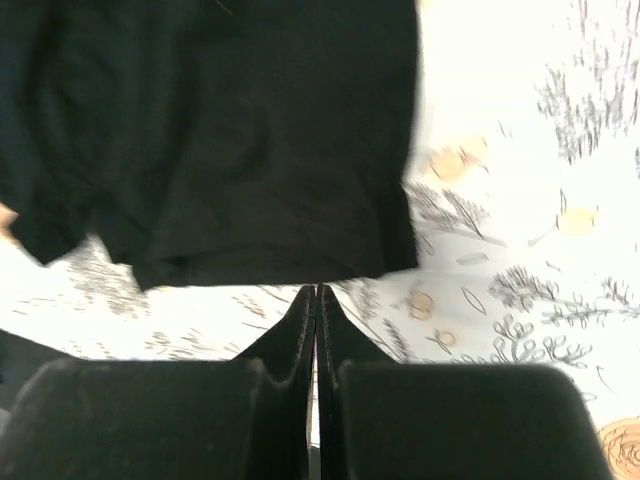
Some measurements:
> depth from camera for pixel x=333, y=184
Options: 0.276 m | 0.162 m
0.162 m
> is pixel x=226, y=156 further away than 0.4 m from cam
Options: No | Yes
No
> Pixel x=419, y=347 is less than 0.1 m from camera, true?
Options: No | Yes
No
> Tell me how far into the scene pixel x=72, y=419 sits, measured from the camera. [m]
0.031 m.
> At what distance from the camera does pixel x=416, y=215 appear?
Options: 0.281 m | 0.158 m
0.158 m
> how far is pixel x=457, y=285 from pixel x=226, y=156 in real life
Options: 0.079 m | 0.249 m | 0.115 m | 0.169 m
0.115 m
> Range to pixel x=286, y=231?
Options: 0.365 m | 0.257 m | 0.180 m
0.180 m
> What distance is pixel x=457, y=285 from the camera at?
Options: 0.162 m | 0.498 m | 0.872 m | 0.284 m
0.162 m
